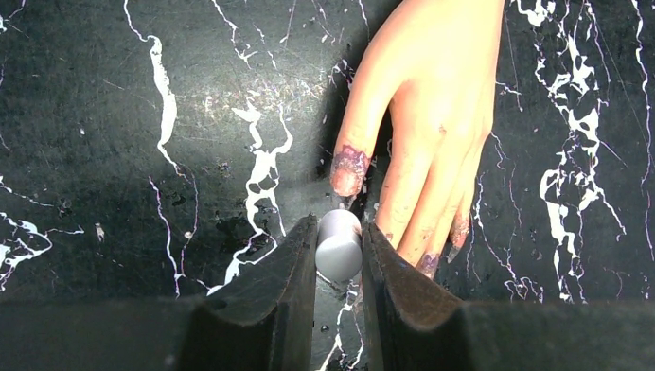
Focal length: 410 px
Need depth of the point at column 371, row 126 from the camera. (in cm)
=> Roughly 18.9 centimeters.
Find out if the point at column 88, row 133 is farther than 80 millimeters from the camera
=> yes
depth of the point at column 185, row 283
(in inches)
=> The camera is 7.8 inches from the point at column 185, row 283.
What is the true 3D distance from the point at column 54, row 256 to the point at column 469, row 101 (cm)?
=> Best guess: 20.0 centimeters.
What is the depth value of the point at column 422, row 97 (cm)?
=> Roughly 18.8 centimeters from the viewpoint.
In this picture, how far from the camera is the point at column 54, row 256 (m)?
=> Around 0.181 meters.
